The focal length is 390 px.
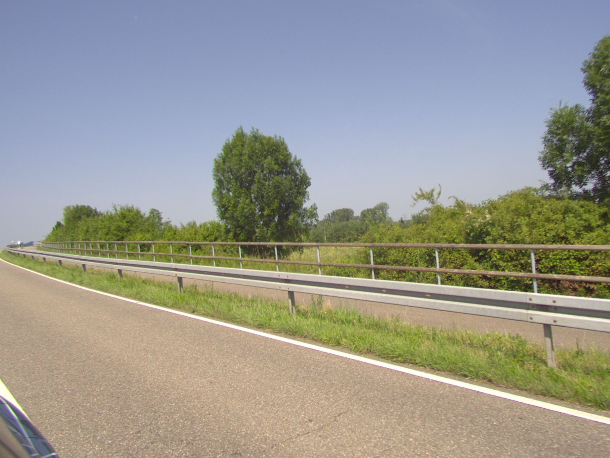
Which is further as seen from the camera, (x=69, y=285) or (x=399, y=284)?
(x=69, y=285)

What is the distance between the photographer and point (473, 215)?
10352mm

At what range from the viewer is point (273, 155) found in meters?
18.0

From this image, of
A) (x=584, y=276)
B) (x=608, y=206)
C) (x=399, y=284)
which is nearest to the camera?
(x=584, y=276)

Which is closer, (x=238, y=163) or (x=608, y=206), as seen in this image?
(x=608, y=206)

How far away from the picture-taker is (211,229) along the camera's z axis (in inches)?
944

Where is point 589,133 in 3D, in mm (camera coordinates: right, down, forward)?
(6037, -1967, 7936)

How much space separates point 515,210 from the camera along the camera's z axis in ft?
30.1

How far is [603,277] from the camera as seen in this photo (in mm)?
7611

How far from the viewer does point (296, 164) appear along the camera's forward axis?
1908 cm

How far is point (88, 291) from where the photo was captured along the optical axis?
40.8ft

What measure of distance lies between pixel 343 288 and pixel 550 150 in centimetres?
608

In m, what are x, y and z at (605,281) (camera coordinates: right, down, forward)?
(5.37, 0.91, 6.70)

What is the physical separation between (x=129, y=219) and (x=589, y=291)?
28.0 m

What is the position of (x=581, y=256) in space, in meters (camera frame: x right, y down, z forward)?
(5.62, 0.55, 7.65)

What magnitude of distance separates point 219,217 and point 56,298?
8.05m

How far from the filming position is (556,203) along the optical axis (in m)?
8.42

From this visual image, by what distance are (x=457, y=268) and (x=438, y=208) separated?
2.08 m

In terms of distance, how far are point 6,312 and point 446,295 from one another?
9.95 metres

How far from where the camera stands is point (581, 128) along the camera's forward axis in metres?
7.96

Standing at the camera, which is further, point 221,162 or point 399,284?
point 221,162

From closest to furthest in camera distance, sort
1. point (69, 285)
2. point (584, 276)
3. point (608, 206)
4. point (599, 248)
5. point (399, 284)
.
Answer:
point (599, 248), point (584, 276), point (608, 206), point (399, 284), point (69, 285)

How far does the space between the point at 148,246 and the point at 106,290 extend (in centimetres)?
1235
